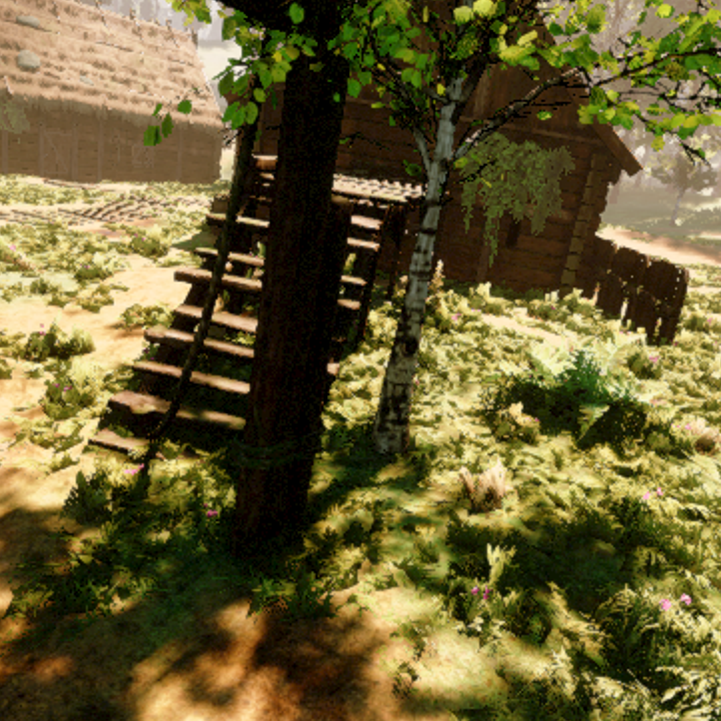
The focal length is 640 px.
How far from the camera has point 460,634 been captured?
3.45m

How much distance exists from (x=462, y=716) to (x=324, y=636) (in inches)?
32.3

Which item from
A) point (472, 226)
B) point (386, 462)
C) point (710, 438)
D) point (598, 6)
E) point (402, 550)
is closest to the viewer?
point (598, 6)

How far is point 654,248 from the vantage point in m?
25.0

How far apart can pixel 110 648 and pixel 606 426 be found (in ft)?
14.9

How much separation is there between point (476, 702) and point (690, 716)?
0.99 metres

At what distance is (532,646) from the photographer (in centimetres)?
342

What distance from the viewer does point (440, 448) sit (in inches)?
208

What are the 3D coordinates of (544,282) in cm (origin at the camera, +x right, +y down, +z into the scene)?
(435, -184, 1500)

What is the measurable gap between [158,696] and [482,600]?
5.58ft

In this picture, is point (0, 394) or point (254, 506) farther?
point (0, 394)

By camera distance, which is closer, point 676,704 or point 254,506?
point 676,704

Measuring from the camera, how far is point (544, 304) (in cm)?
1214

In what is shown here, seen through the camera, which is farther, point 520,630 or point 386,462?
point 386,462

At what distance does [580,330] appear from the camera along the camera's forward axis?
1061 cm

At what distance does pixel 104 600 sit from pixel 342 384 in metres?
3.25

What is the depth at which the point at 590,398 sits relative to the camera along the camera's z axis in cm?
612

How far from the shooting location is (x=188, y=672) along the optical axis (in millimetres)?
3189

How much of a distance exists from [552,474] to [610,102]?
2.74 metres

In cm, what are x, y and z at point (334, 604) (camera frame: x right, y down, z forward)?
(-14, 139, 365)

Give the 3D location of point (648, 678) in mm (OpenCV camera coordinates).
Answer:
(1454, 1601, 3218)

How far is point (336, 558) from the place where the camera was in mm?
4032

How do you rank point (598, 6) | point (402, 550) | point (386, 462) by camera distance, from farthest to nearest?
point (386, 462) > point (402, 550) > point (598, 6)
